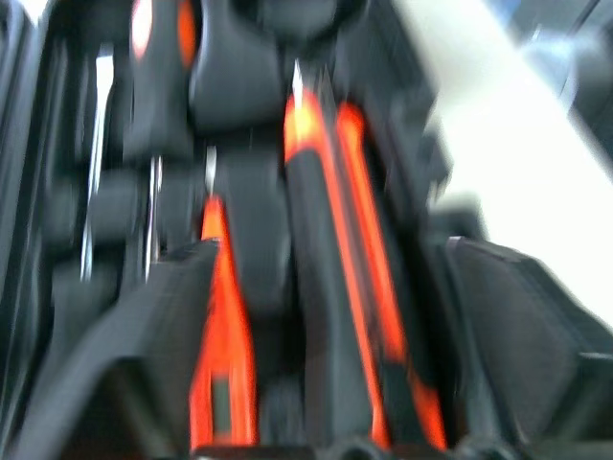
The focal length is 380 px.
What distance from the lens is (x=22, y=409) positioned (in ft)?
0.341

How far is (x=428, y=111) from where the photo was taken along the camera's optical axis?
12.7cm

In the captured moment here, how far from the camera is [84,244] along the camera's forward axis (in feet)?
0.403

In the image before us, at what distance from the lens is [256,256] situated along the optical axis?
114 mm

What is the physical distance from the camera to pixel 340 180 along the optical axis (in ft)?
0.387

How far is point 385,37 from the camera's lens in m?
0.144

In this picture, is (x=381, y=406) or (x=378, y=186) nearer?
(x=381, y=406)

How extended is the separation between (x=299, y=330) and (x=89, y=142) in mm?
105

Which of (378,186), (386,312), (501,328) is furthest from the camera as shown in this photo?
(378,186)

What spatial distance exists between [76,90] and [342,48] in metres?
0.106

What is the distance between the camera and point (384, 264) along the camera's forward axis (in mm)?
108

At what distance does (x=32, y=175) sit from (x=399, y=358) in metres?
0.134

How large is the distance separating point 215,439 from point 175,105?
0.110 m

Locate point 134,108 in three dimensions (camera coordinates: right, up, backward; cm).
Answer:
(-6.3, 4.5, -13.6)

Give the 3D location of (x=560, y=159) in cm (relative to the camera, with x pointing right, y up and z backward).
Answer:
(9.6, 2.7, -14.0)

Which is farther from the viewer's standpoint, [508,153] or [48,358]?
[508,153]

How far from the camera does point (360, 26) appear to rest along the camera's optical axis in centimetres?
14.9

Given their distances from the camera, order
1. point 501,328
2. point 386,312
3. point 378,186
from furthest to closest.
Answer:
point 378,186
point 386,312
point 501,328

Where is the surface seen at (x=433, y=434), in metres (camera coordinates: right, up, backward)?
(0.030, -0.049, -0.090)

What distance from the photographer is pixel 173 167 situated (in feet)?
0.426

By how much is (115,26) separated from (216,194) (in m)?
0.094

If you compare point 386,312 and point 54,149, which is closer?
point 386,312

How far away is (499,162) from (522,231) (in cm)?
2.8
